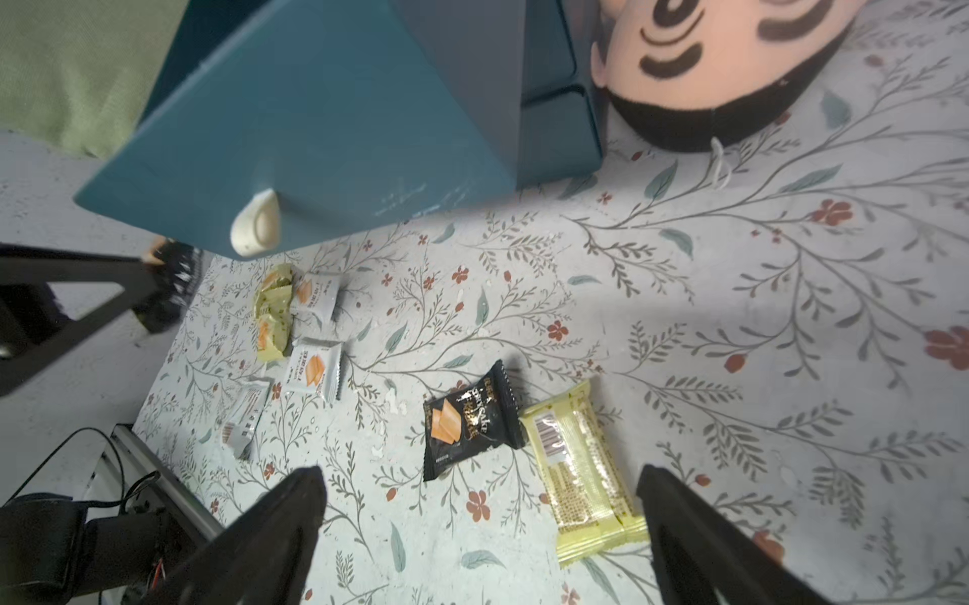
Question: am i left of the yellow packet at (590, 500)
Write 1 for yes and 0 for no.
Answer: 1

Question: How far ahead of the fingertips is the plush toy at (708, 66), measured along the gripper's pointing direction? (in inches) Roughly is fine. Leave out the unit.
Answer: 6

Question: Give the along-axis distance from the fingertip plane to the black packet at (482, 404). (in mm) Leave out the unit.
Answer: 116

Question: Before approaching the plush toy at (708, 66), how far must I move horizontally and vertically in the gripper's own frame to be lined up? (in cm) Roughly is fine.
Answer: 12 to the right, 11 up

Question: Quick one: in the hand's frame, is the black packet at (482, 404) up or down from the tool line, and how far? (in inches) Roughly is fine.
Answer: 3 down

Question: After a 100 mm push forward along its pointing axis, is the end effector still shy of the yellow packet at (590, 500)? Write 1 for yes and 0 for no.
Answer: 0

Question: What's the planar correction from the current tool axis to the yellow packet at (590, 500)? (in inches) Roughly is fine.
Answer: 2 to the right, 4 down

